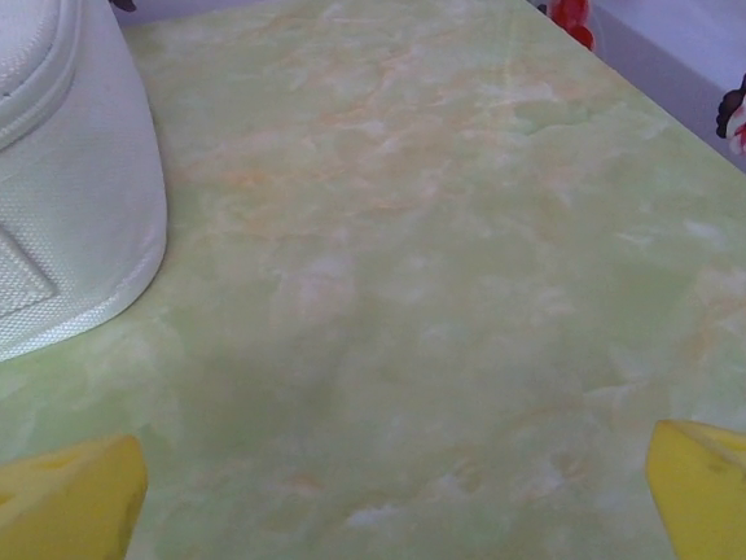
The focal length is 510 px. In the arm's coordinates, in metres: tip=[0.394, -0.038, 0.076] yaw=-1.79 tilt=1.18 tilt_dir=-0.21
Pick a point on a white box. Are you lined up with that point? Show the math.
White box: pixel (44, 176)
Going straight down, the gripper lands at: (403, 542)
Gap right in the image ≈ -0.099 m
Gap up in the image ≈ 0.079 m
Image right, in the arm's axes = (cos(yaw), sin(yaw)) = (cos(-1.79), sin(-1.79)) = (-0.217, -0.976)
Image up, in the arm's axes = (-sin(yaw), cos(yaw)) = (0.976, -0.217)
Move = gap right * image right + gap up * image up = -0.099 * (-0.217, -0.976) + 0.079 * (0.976, -0.217) = (0.099, 0.079) m
Goal = tip + move = (0.394, -0.038) + (0.099, 0.079) = (0.493, 0.041) m
Distance to move = sqrt(0.099^2 + 0.079^2) = 0.127 m
Lined up (within 0.02 m)? 0.127 >= 0.02, so no
